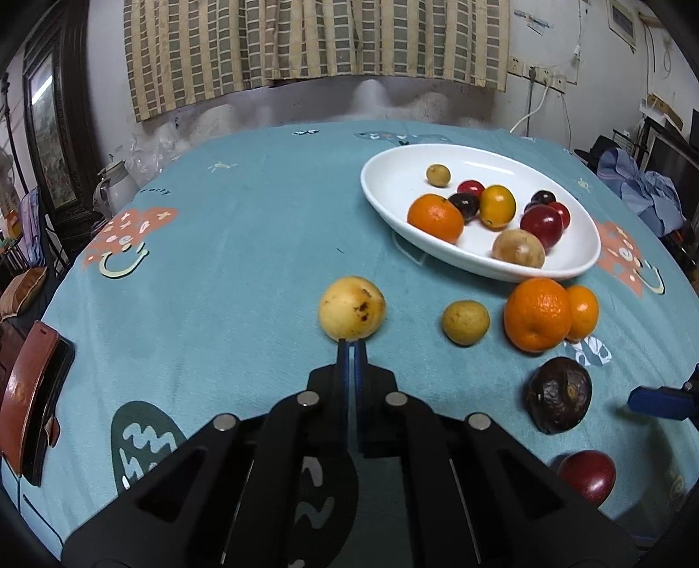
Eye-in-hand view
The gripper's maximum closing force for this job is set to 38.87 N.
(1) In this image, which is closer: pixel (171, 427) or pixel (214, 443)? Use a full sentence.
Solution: Weighing pixel (171, 427) against pixel (214, 443) for camera distance, the nearer is pixel (214, 443).
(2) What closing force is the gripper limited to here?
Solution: The gripper's closing force is limited to 38.87 N.
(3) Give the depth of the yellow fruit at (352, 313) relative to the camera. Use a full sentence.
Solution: The camera sees the yellow fruit at (352, 313) at a depth of 137 millimetres.
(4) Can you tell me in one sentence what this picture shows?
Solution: A robot gripper reaches over a table with a blue-green patterned cloth, where various fruits lie loose and in a white oval dish.
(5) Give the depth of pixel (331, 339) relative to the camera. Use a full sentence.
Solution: The camera sees pixel (331, 339) at a depth of 155 millimetres.
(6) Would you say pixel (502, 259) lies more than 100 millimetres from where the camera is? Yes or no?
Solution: Yes
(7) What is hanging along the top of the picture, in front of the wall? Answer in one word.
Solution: Curtain
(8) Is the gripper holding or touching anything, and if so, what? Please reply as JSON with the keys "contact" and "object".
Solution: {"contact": "unclear", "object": "round yellow fruit with dark spots, right at the fingertips"}
